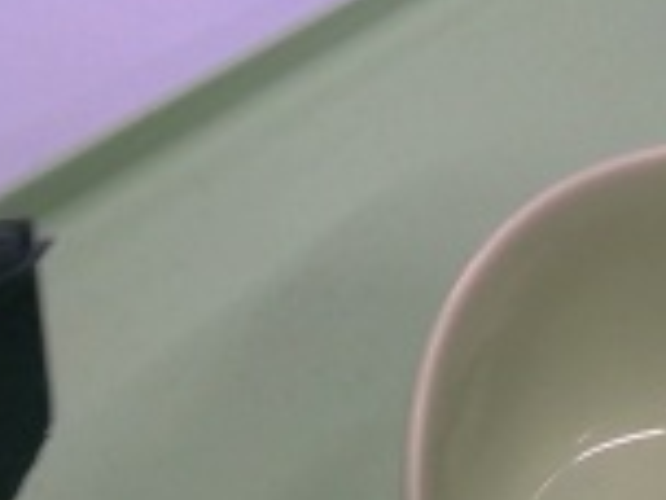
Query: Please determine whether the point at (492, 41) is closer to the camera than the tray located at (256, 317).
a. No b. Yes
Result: a
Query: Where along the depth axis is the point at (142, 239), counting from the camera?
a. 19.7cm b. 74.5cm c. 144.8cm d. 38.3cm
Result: a
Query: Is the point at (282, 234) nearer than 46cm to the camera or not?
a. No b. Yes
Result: b
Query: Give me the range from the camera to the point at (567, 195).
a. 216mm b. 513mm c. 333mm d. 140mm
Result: d
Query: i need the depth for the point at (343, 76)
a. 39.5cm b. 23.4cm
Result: b
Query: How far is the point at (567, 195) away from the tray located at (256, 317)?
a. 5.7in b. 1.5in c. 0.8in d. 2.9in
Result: d
